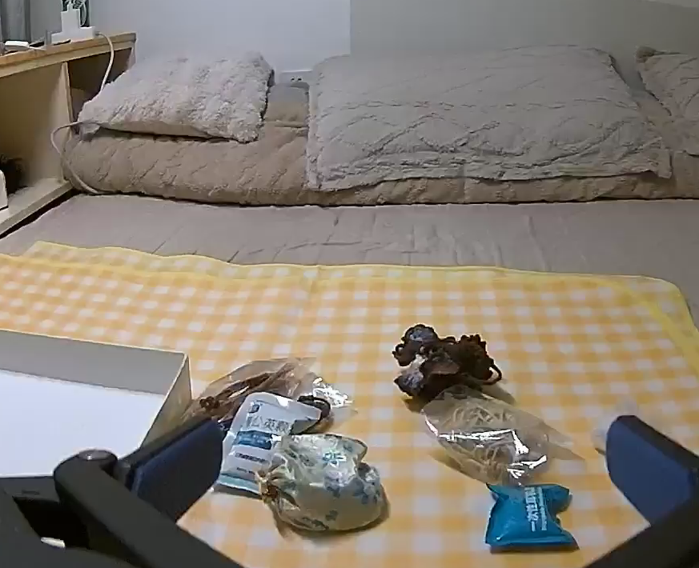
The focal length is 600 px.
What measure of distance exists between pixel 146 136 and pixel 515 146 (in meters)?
0.71

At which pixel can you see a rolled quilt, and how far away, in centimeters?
[487,182], 104.3 centimeters

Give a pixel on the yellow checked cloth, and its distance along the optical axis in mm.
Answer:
(327, 310), 710 mm

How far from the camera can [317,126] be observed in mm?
1110

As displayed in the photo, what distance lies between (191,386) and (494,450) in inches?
12.19

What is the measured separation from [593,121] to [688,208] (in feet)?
0.81

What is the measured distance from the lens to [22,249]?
86.0 cm

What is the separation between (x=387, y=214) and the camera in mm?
1021

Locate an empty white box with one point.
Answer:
[30,406]

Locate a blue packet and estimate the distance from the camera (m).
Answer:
[527, 514], 0.377 m

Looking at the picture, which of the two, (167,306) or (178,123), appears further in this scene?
(178,123)

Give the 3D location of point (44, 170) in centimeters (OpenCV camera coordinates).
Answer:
(-65.5, -23.4, 113.5)

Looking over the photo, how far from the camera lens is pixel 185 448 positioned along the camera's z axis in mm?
113

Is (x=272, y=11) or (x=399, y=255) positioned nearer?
(x=399, y=255)

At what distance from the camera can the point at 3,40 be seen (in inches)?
48.46

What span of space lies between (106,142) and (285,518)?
942 mm

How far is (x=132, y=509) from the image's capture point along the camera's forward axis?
74 millimetres

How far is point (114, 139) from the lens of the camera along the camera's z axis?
110.6cm

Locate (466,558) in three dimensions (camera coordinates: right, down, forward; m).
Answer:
(0.074, 0.185, 0.365)

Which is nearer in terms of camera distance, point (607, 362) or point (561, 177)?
point (607, 362)

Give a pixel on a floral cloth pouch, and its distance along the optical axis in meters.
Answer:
(327, 482), 0.400 meters

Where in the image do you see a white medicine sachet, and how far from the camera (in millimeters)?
[263, 434], 462 millimeters

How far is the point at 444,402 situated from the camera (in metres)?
0.48
